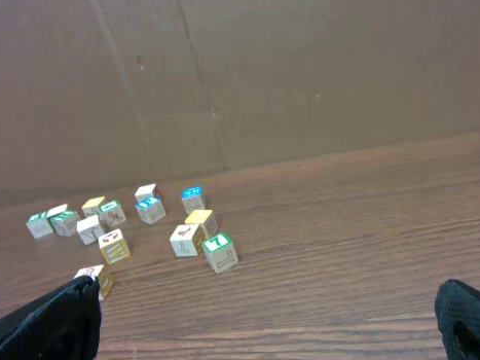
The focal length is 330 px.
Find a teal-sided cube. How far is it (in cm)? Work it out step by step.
Pixel: (217, 246)
Edges: (213, 238), (227, 267)
Apparent span = sqrt((227 - 213)**2 + (267 - 238)**2) = 32 px
Physical span ~ 3.8 cm
Distance from the camera = focal length * physical span / apparent span = 330 * 3.8 / 32 = 39.2 cm
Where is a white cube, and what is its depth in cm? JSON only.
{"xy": [89, 227], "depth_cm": 49.5}
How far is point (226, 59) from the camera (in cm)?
56.5
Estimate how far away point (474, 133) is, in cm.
58.4
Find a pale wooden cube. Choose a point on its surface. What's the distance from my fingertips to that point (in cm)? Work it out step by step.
Where the fingertips would meet: pixel (276, 296), depth ~ 9.5 cm
Pale wooden cube: pixel (188, 237), depth ~ 41.5 cm
Ahead = object depth - fingertip depth = 41.5 - 9.5 = 32.0 cm
Right of the fingertips ~ -11.0 cm
Down from the fingertips ~ 4.4 cm
Distance = sqrt(ahead**2 + right**2 + down**2) = sqrt(32.0**2 + (-11.0)**2 + 4.4**2) = 34.1 cm
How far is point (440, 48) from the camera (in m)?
0.537
